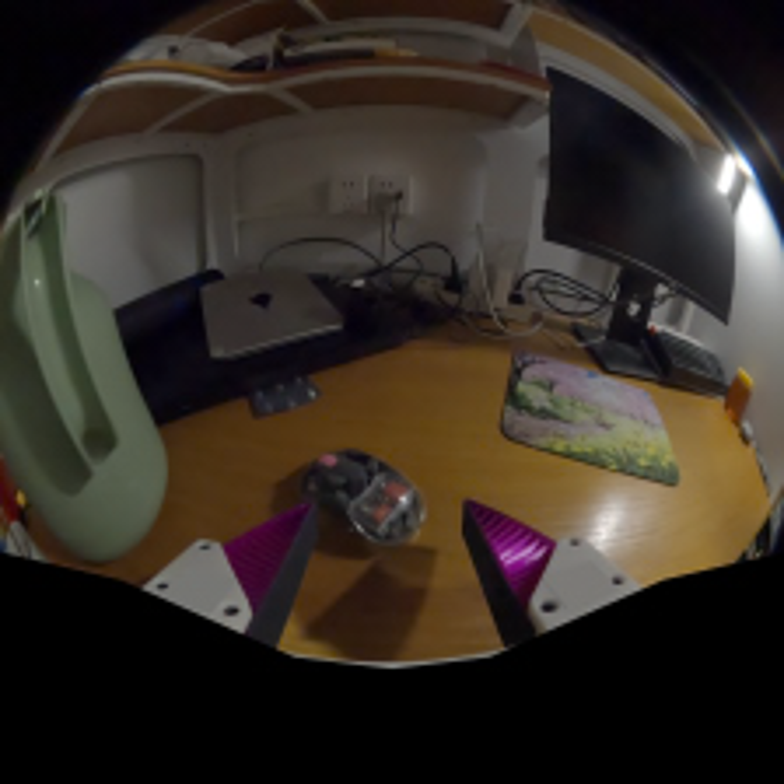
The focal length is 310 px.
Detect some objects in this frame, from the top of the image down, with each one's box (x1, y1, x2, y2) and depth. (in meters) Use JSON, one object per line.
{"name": "white wall socket", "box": [329, 175, 368, 214], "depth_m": 0.528}
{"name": "white wall socket", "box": [368, 175, 413, 214], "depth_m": 0.516}
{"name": "black cable", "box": [364, 242, 462, 290], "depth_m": 0.557}
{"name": "silver laptop", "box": [200, 270, 343, 360], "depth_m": 0.385}
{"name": "black cable", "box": [514, 270, 676, 318], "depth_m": 0.593}
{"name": "colorful mouse pad", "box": [500, 354, 679, 486], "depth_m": 0.337}
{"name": "black computer mouse", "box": [304, 448, 424, 546], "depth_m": 0.209}

